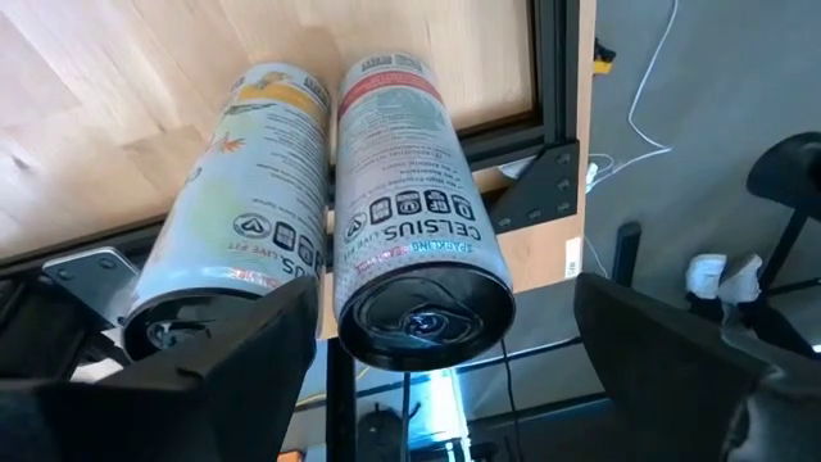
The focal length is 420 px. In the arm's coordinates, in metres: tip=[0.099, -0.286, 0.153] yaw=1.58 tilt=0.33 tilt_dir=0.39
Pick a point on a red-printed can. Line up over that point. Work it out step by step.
Red-printed can: at (411, 220)
Where the gripper would land: (441, 285)
Offset right in the picture ~ -0.007 m
Offset up in the picture ~ 0.011 m
Picture right, in the arm's axes = (cos(yaw), sin(yaw)) = (cos(1.58), sin(1.58)) = (-0.009, 1.000)
Picture up, in the arm's axes = (-sin(yaw), cos(yaw)) = (-1.000, -0.009)
Move = offset right * picture right + offset up * picture up = -0.007 * (-0.009, 1.000) + 0.011 * (-1.000, -0.009) = (-0.011, -0.007) m
Target = tip + move = (0.099, -0.286) + (-0.011, -0.007) = (0.088, -0.293) m
Length of the move = sqrt((-0.011)**2 + (-0.007)**2) = 0.013 m
Lined up before moving (within 0.02 m)? 0.013 < 0.02, so yes
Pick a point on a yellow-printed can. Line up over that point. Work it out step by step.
Yellow-printed can: at (244, 220)
Where the gripper would land: (441, 285)
Offset right in the picture ~ -0.057 m
Offset up in the picture ~ 0.004 m
Picture right, in the arm's axes = (cos(yaw), sin(yaw)) = (cos(1.58), sin(1.58)) = (-0.009, 1.000)
Picture up, in the arm's axes = (-sin(yaw), cos(yaw)) = (-1.000, -0.009)
Move = offset right * picture right + offset up * picture up = -0.057 * (-0.009, 1.000) + 0.004 * (-1.000, -0.009) = (-0.003, -0.057) m
Target = tip + move = (0.099, -0.286) + (-0.003, -0.057) = (0.096, -0.343) m
Length of the move = sqrt((-0.003)**2 + (-0.057)**2) = 0.057 m
Lined up before moving (within 0.02 m)? 0.057 >= 0.02, so no
